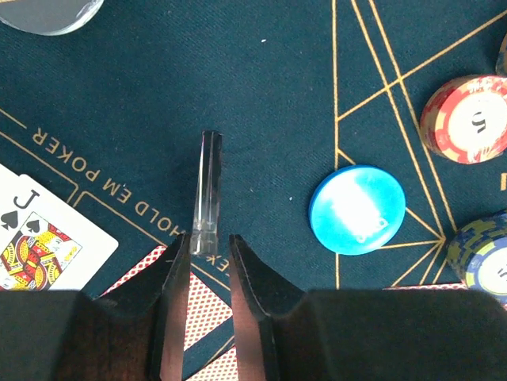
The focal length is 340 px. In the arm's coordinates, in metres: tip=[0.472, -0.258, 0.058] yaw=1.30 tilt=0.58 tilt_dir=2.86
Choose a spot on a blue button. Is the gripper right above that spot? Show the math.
Blue button: pixel (358, 202)
Going straight down, the gripper lands at: (211, 237)
Gap right in the picture: about 0.076 m
Gap up in the picture: about 0.006 m
Picture right, in the arm's axes = (cos(yaw), sin(yaw)) = (cos(1.30), sin(1.30)) = (0.267, 0.964)
Picture up, in the arm's axes = (-sin(yaw), cos(yaw)) = (-0.964, 0.267)
Move = gap right * picture right + gap up * picture up = 0.076 * (0.267, 0.964) + 0.006 * (-0.964, 0.267) = (0.015, 0.075) m
New position = tip + move = (0.472, -0.258) + (0.015, 0.075) = (0.487, -0.183) m
Length of the move = sqrt(0.015^2 + 0.075^2) = 0.076 m
Lined up (within 0.02 m)? 0.076 >= 0.02, so no
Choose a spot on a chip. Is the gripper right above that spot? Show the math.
Chip: pixel (472, 118)
Going straight down, the gripper lands at: (211, 237)
Gap right in the picture: about 0.120 m
Gap up in the picture: about 0.050 m
Picture right, in the arm's axes = (cos(yaw), sin(yaw)) = (cos(1.30), sin(1.30)) = (0.267, 0.964)
Picture up, in the arm's axes = (-sin(yaw), cos(yaw)) = (-0.964, 0.267)
Move = gap right * picture right + gap up * picture up = 0.120 * (0.267, 0.964) + 0.050 * (-0.964, 0.267) = (-0.016, 0.129) m
New position = tip + move = (0.472, -0.258) + (-0.016, 0.129) = (0.456, -0.129) m
Length of the move = sqrt((-0.016)^2 + 0.129^2) = 0.130 m
Lined up (within 0.02 m)? 0.130 >= 0.02, so no
